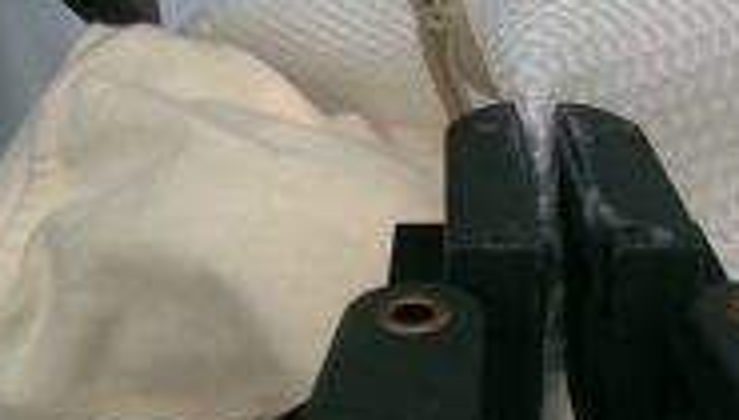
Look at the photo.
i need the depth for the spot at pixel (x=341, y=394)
around 6.5cm
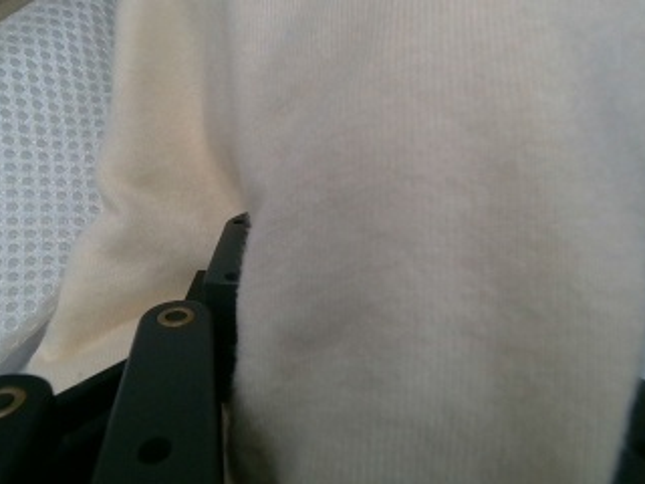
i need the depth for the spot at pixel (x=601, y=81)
around 6.3cm
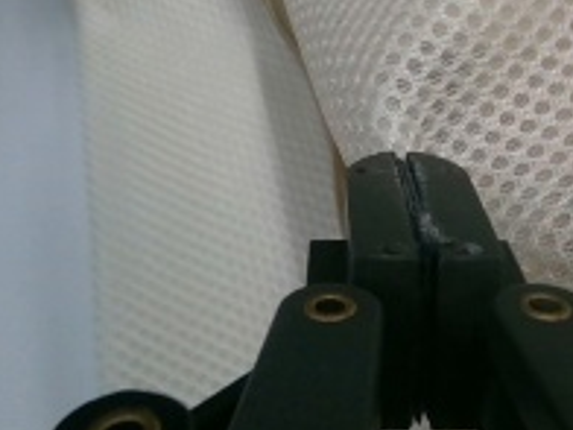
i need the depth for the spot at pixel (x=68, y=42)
around 23.9cm
